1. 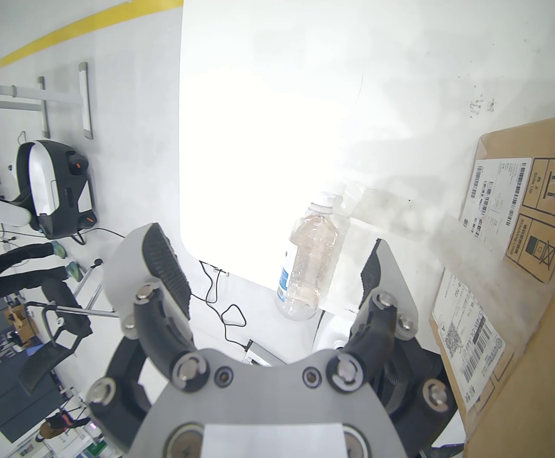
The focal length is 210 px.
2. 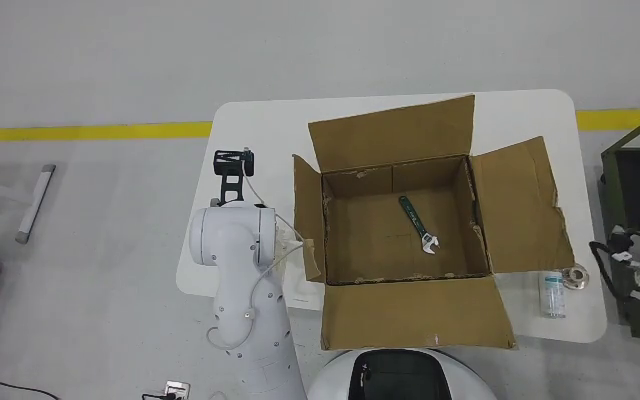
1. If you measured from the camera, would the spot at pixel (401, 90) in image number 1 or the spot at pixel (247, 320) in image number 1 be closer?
The spot at pixel (401, 90) in image number 1
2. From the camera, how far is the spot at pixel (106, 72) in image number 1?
1.166m
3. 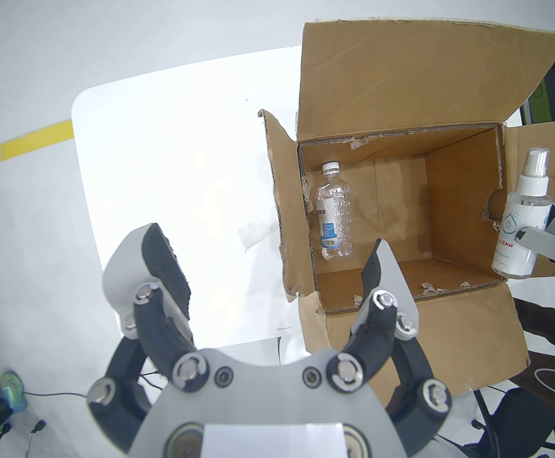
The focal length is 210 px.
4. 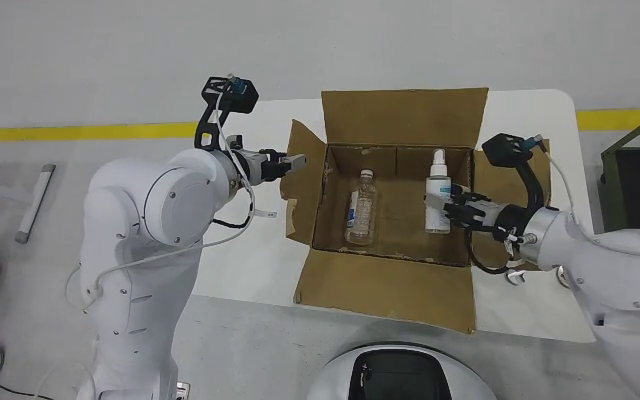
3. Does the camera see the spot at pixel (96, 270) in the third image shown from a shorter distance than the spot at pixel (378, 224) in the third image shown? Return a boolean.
False
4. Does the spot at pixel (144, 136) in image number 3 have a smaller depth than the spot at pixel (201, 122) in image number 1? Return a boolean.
False
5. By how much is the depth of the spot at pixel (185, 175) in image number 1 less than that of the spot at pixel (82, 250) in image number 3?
0.653m
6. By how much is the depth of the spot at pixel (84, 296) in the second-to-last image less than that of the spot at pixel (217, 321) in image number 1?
0.301m
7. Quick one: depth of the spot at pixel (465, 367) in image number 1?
0.152m
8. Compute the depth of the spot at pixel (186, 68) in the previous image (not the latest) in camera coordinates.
0.403m
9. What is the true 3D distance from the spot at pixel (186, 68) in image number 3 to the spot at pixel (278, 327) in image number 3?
0.573m
